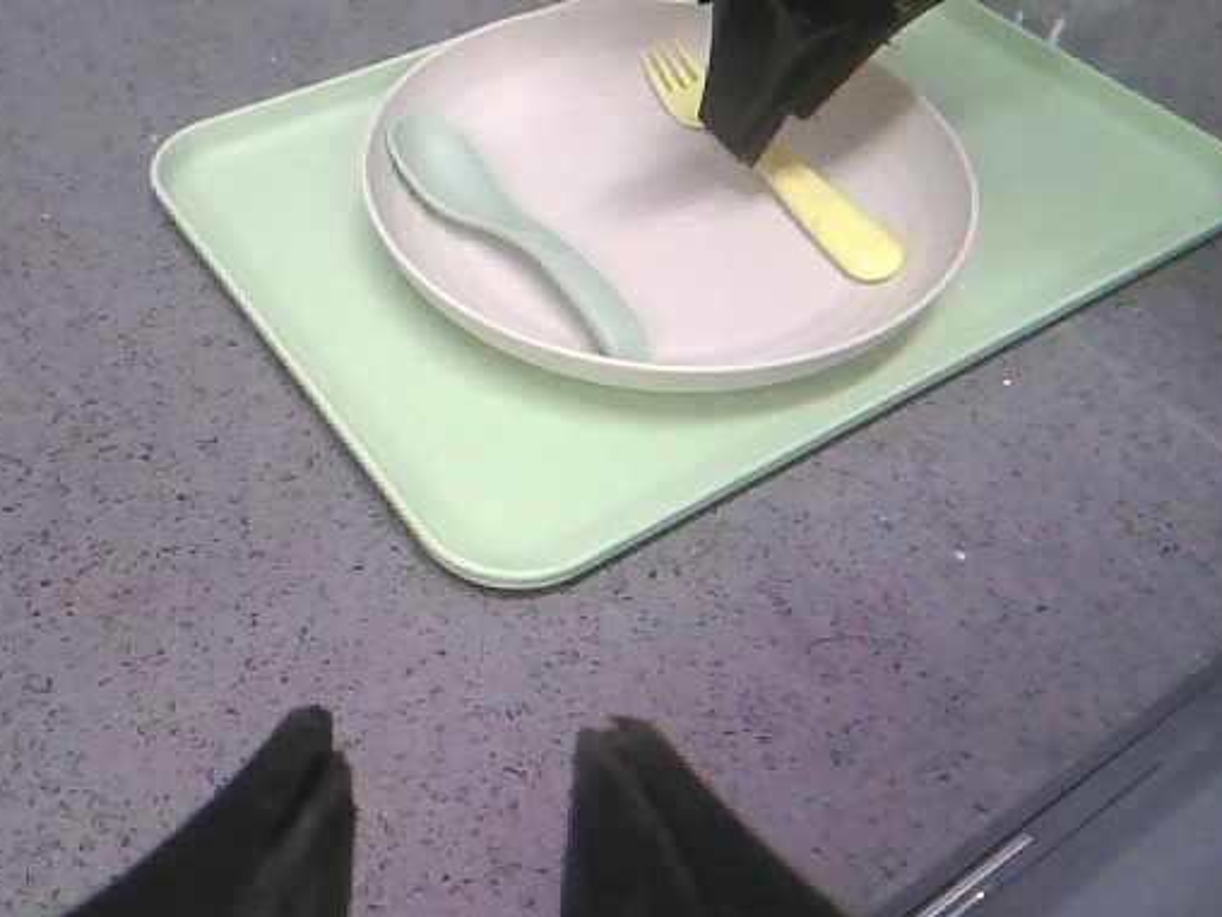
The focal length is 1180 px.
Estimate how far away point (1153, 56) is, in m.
0.539
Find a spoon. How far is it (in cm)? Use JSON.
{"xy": [439, 162], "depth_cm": 45.5}
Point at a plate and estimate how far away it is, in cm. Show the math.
Pixel: (742, 306)
Opposite edges: (366, 196), (977, 196)
Size in pixels = 977 - 366 = 611 px
Real size ≈ 21.9 cm
Depth = focal length * real size / size in pixels = 1180 * 21.9 / 611 = 42.3 cm
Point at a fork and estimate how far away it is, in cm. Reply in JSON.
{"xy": [838, 227], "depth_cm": 44.1}
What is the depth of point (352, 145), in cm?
49.0
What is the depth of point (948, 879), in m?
0.303
